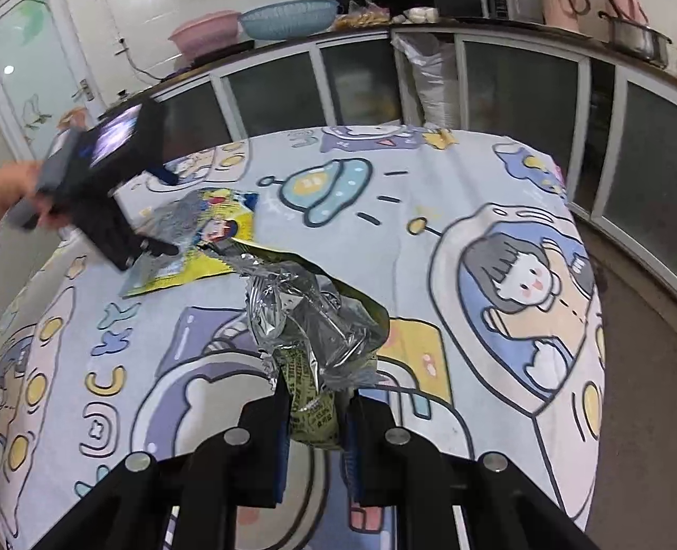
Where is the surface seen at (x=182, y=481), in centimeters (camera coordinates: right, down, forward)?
(-3.7, 4.9, 5.9)

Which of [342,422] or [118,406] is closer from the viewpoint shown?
[342,422]

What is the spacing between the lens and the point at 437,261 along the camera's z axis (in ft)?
0.942

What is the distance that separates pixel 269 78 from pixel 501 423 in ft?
4.991

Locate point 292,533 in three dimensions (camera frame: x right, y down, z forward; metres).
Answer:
(-0.025, 0.153, 0.146)

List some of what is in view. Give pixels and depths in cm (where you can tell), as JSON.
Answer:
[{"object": "counter", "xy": [368, 28], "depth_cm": 129.3}, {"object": "cloth", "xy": [421, 276], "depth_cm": 27.8}, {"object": "blue woven basket", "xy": [288, 17], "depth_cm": 116.9}, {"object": "yellow bag", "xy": [199, 243]}, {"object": "pink plastic basin", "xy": [204, 34], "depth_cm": 106.7}]

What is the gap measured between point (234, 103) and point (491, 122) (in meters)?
1.126

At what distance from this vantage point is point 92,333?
29.3 cm

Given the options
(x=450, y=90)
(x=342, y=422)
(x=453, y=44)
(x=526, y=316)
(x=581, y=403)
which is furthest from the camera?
(x=450, y=90)

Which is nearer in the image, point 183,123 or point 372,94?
point 183,123

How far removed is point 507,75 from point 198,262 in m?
1.284

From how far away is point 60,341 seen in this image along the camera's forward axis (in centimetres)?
29.0

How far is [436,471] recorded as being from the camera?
6.2 centimetres

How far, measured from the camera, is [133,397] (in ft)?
0.741

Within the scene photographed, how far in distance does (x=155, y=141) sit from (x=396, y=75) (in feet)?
5.494

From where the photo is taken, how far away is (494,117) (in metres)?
1.145

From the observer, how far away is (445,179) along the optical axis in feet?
1.275

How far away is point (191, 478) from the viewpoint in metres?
0.056
